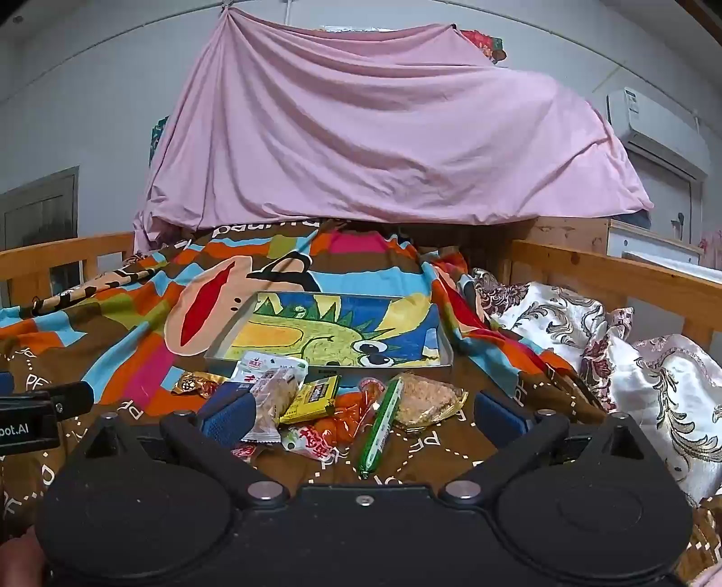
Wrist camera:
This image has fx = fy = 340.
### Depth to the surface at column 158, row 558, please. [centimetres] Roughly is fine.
3 cm

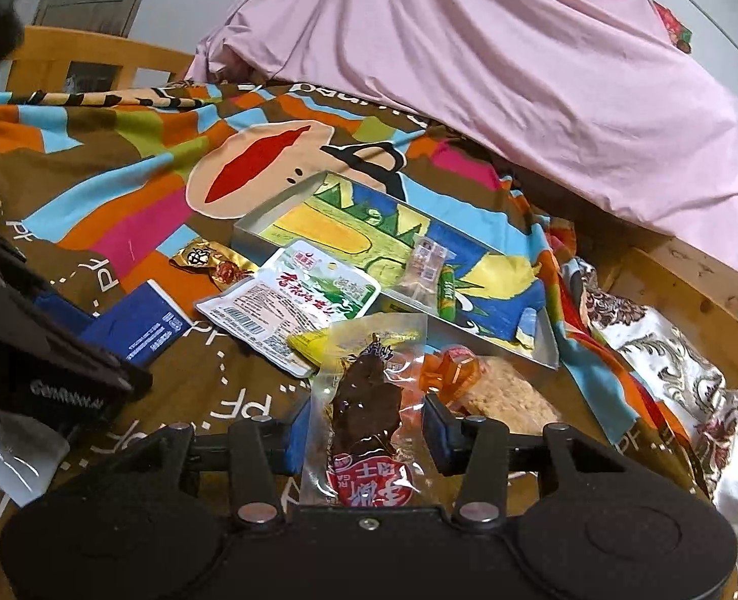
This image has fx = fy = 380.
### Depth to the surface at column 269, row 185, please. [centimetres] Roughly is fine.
49 cm

